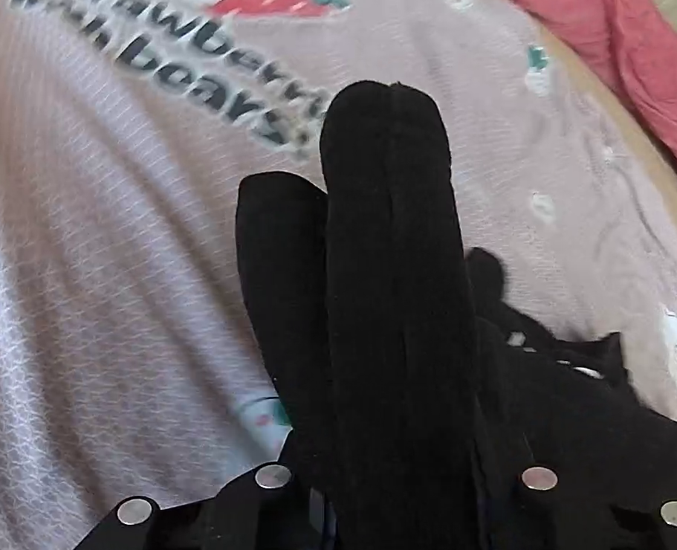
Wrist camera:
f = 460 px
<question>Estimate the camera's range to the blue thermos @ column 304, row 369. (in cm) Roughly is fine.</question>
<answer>Not visible</answer>
<question>Point to the lilac printed sheet.</question>
<answer>column 70, row 179</answer>
<question>For this image, determine the depth of the small black garment @ column 396, row 284. (in cm) Roughly is fine.</question>
<answer>9</answer>
